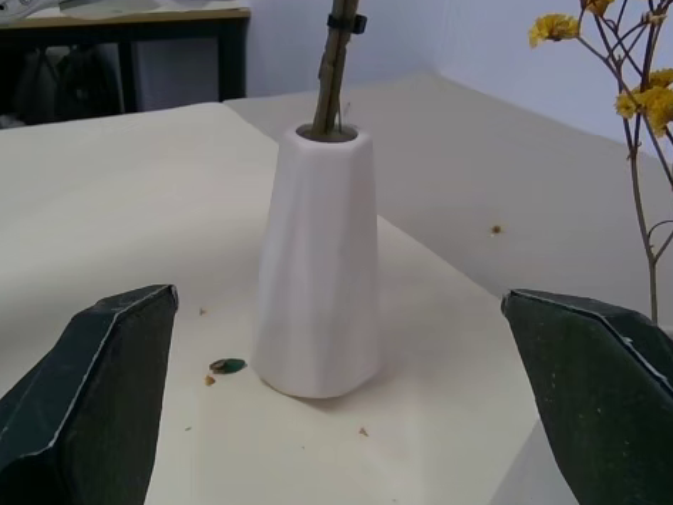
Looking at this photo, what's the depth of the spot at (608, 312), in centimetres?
Roughly 8.2 centimetres.
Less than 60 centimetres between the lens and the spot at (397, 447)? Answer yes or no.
yes
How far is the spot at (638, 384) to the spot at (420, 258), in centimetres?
It's about 42.3 centimetres.
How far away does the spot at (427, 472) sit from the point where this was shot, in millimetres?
It's roughly 306 millimetres from the lens.
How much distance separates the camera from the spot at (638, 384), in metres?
About 0.071 metres from the camera.
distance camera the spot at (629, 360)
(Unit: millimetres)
I'd estimate 72 millimetres.
